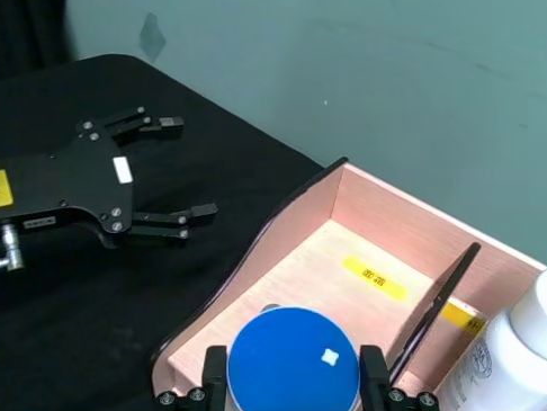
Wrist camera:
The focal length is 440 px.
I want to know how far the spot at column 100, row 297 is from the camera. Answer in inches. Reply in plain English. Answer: The estimated depth of the spot at column 100, row 297 from the camera is 14.9 inches.
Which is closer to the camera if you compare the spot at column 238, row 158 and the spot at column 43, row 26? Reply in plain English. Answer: Looking at the spot at column 238, row 158 and the spot at column 43, row 26, what sits nearer the lens is the spot at column 238, row 158.
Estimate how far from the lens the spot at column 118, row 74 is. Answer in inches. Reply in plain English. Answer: The camera sees the spot at column 118, row 74 at a depth of 27.5 inches.
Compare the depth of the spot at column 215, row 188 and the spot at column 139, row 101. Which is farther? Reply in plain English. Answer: Seen from the camera, of the spot at column 215, row 188 and the spot at column 139, row 101 the further one is the spot at column 139, row 101.
